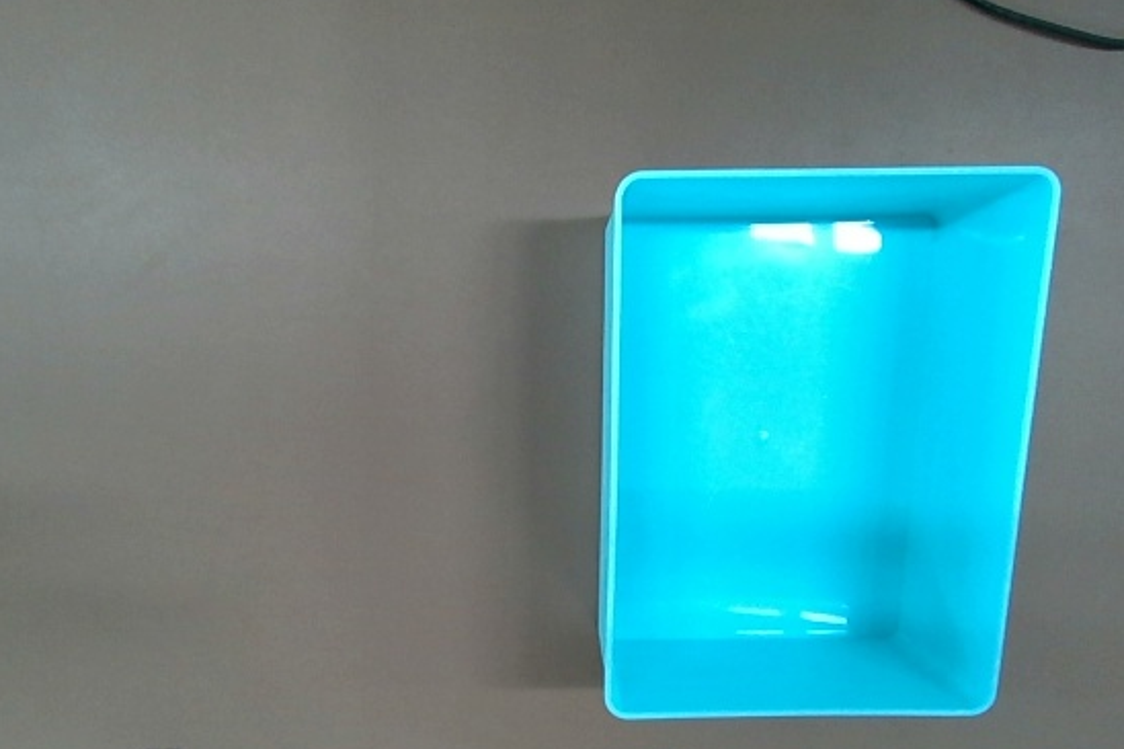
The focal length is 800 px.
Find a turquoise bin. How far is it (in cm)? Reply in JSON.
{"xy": [825, 333], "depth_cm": 54.0}
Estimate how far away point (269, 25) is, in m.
0.508
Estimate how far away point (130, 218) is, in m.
0.533
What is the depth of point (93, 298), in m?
0.543
